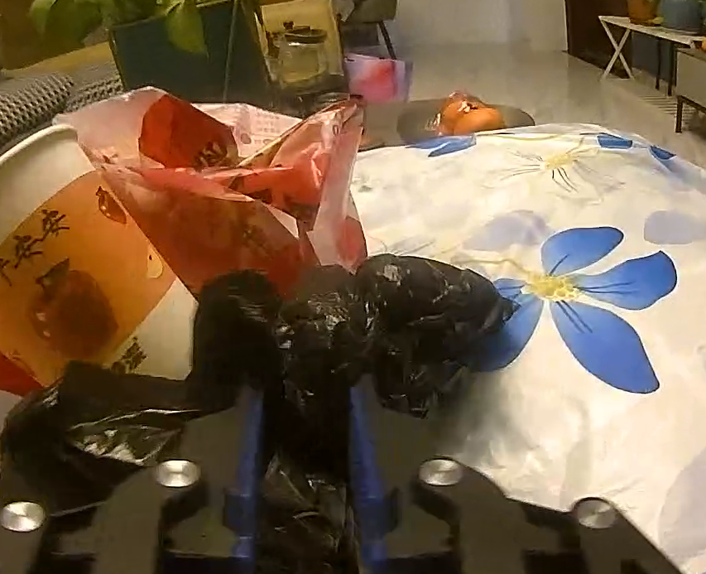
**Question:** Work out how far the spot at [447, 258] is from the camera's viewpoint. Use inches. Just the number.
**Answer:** 9.0

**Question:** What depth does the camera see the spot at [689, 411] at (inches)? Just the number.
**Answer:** 5.1

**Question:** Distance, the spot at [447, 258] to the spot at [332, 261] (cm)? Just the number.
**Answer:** 8.4

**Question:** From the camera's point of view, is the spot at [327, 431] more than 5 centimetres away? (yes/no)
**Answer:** Yes.

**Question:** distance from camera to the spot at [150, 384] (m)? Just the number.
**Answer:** 0.108

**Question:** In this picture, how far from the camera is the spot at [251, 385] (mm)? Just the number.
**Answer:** 105

